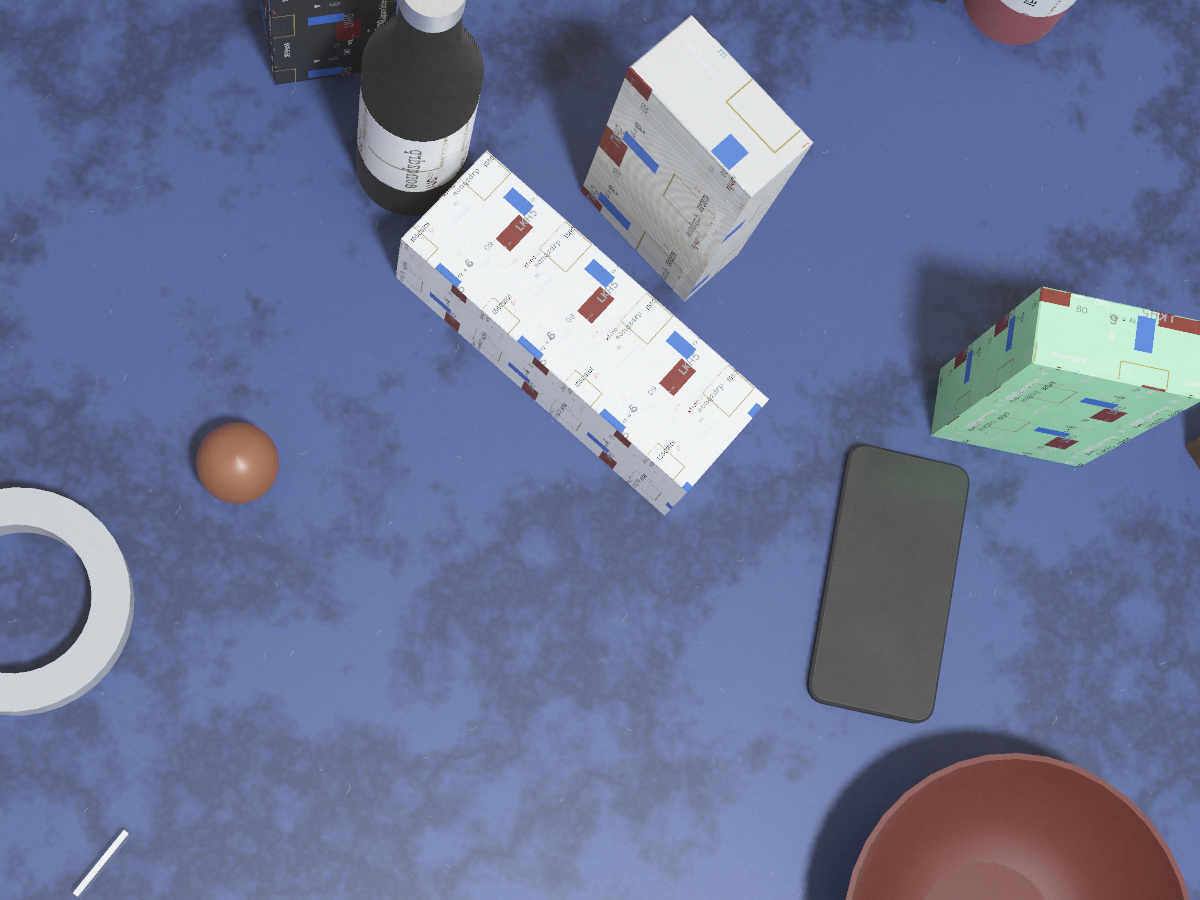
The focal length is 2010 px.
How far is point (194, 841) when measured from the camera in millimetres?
1030

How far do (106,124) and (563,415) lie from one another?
0.298 meters

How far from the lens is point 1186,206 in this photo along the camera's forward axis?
118.3cm

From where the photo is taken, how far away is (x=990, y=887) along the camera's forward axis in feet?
3.538

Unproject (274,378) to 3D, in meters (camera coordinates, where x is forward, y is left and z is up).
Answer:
(1.086, 0.176, 0.039)

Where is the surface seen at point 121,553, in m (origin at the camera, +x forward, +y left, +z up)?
(1.032, 0.245, -0.053)

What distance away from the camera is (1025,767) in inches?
41.25

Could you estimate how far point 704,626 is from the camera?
109.0 centimetres

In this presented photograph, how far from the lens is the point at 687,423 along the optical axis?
1040 mm

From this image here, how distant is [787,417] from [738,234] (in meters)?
0.123

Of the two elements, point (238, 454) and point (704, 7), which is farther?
point (704, 7)

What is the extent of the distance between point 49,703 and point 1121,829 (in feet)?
1.827

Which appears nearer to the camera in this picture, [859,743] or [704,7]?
[859,743]

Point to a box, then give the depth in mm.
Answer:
[691,157], 976 mm

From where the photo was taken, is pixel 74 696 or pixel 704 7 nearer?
pixel 74 696

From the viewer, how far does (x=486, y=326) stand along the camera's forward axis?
1056 mm

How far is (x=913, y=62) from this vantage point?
117.8 cm

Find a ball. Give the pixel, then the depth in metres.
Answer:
(237, 463), 1.031 metres

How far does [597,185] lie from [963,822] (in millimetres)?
397
